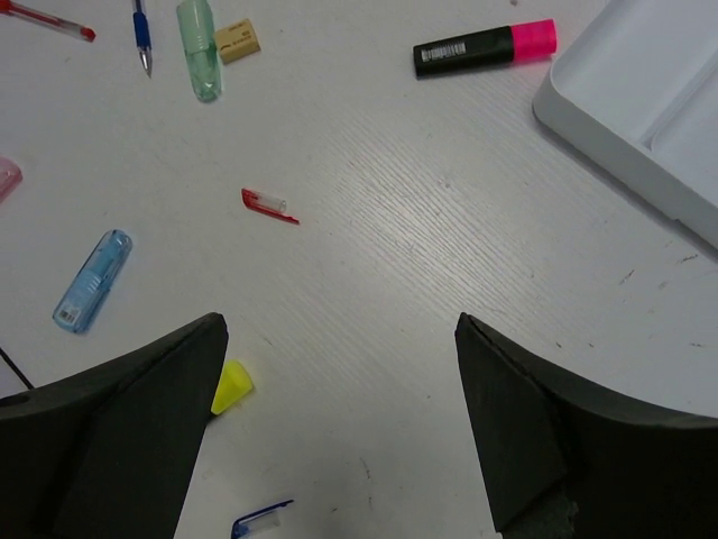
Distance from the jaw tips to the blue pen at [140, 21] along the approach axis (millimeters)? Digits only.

314

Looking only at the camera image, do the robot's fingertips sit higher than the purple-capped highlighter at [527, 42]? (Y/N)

N

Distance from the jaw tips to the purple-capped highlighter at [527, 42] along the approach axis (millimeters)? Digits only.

257

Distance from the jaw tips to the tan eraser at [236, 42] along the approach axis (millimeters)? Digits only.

282

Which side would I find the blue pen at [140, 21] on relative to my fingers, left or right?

left

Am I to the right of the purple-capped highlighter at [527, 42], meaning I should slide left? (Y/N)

N

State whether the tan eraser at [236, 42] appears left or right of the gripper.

left

